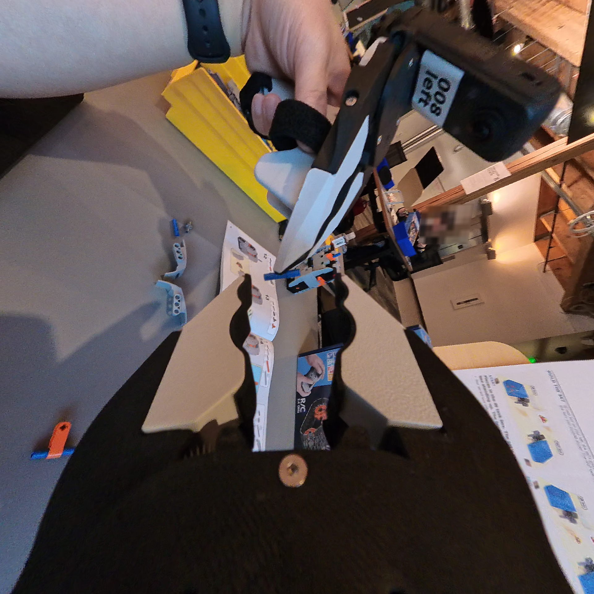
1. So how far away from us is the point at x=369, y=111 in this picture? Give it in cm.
Maybe 14.0 cm.
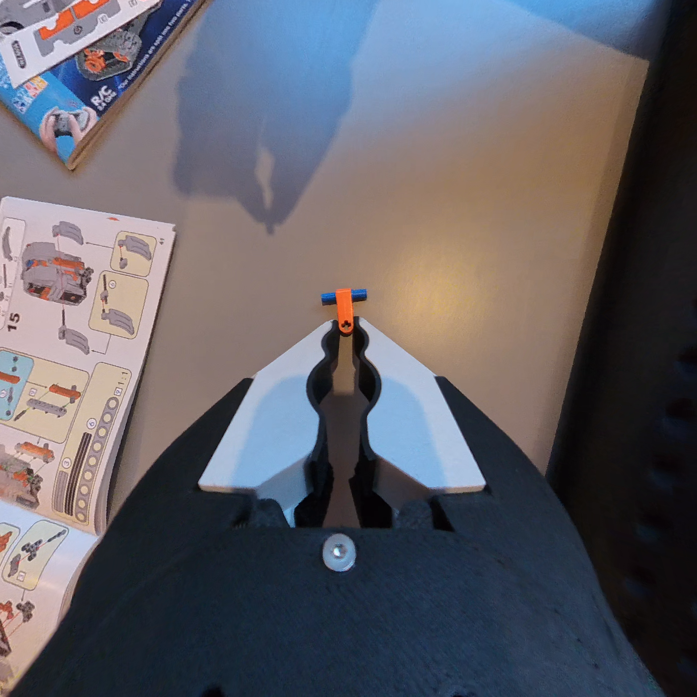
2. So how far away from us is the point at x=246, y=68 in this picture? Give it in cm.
Maybe 16.9 cm.
